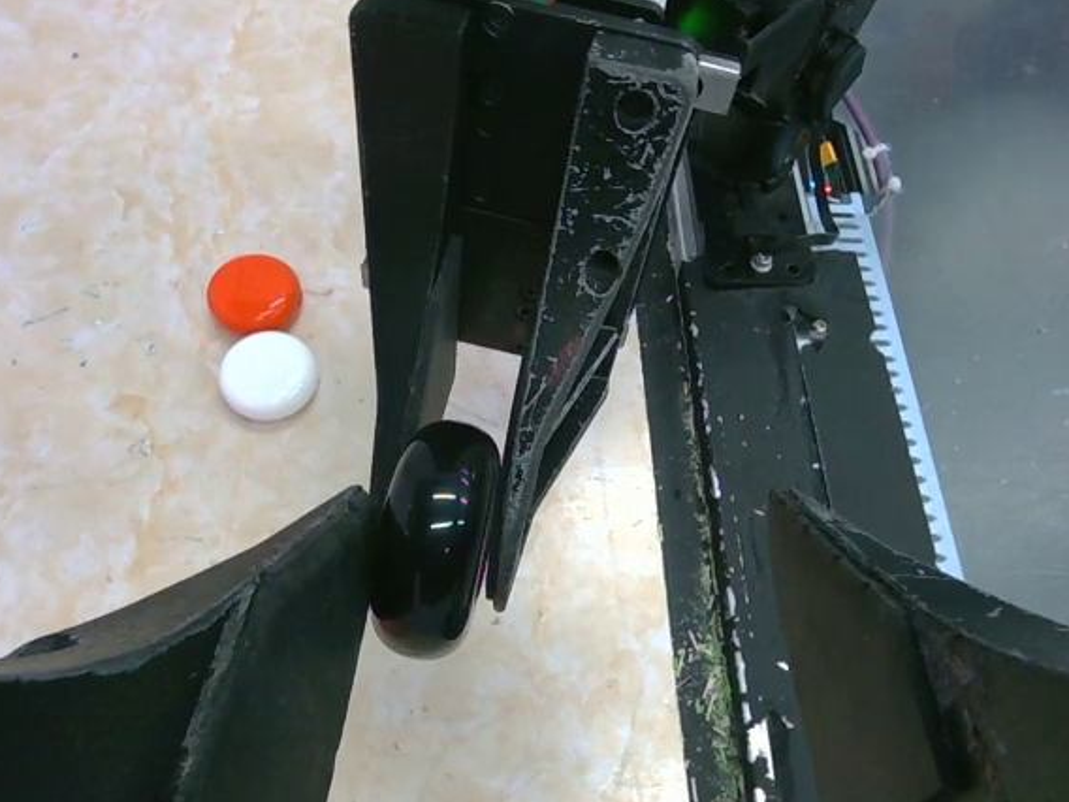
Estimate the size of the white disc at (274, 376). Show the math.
Physical size: about 4.9 cm
Edges: (219, 376), (319, 376)
Size in the image = 319 - 219 = 100 px
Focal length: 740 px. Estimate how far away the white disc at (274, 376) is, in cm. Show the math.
Depth = focal length * physical size / size in the image = 740 * 4.9 / 100 = 36.3 cm
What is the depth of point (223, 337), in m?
0.406
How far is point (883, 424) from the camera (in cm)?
41.6
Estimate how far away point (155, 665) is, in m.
0.071
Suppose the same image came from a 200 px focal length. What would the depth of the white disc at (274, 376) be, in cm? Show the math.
Depth = focal length * physical size / size in the image = 200 * 4.9 / 100 = 9.8 cm
